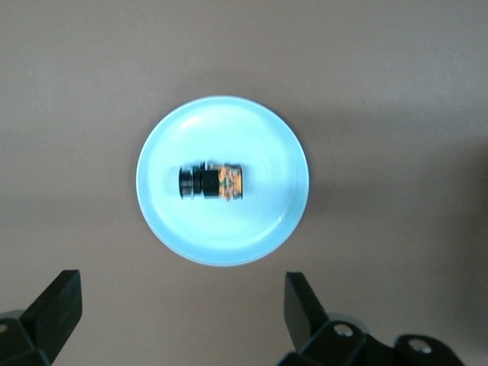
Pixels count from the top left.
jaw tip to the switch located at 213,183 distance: 201 mm
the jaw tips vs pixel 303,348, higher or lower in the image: higher
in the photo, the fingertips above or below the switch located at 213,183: below
